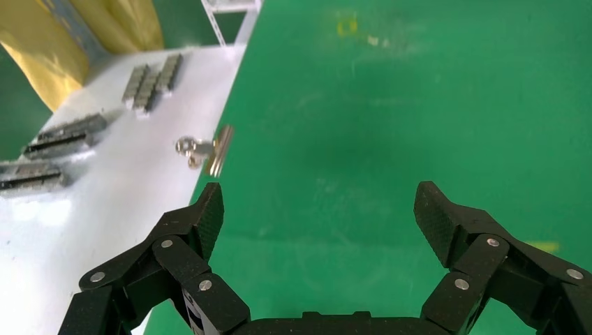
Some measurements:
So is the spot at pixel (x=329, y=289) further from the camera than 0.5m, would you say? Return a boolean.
False

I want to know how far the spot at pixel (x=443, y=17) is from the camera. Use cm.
45.9cm

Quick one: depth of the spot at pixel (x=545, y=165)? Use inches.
12.8in

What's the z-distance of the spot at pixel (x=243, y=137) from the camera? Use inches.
15.8in

